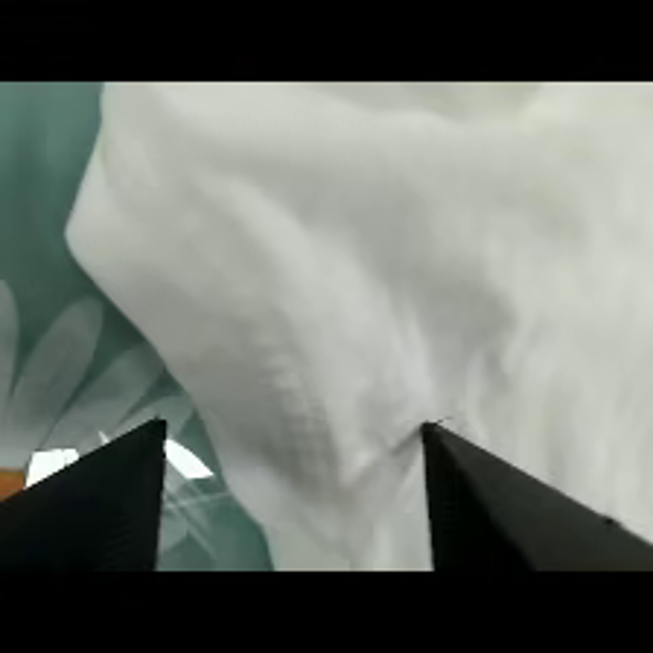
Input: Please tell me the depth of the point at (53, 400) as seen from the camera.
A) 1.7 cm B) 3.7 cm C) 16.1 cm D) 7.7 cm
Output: C
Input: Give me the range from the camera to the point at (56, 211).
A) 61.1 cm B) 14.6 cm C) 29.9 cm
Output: B
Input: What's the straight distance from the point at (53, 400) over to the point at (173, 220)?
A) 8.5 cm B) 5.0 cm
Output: B
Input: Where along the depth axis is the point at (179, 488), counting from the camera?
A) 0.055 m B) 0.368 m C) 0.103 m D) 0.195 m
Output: D
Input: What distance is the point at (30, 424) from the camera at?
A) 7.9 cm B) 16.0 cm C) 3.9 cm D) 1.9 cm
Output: B
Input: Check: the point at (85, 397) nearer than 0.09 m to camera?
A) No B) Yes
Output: A
